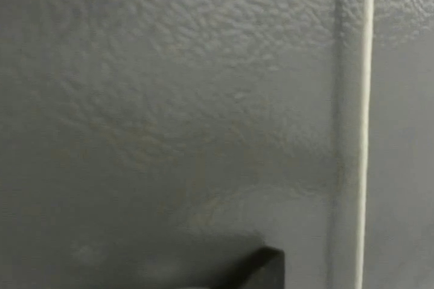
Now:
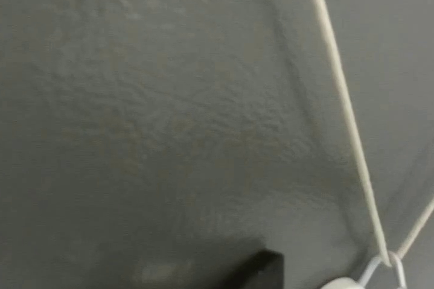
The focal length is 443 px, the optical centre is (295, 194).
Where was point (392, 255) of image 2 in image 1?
out of view
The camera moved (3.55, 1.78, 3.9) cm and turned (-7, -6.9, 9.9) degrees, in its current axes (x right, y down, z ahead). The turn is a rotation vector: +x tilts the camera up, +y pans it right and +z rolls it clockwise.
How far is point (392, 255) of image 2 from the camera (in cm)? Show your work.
Match in image 1: out of view, so can't triangulate
Estimated depth: about 17.1 cm
